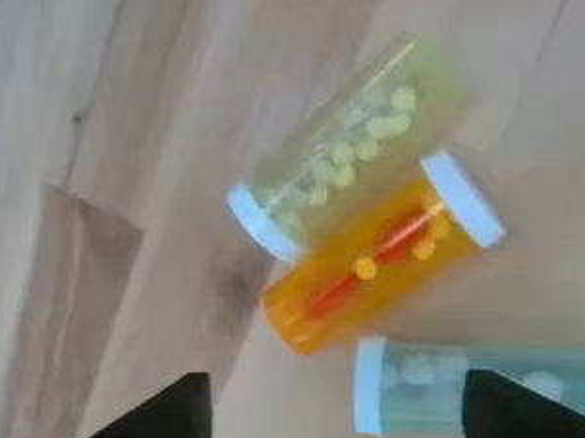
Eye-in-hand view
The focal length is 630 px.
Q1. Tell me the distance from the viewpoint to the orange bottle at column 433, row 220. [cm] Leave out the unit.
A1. 16.4

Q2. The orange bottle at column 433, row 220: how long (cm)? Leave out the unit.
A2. 6.3

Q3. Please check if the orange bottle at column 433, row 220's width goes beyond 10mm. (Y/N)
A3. Y

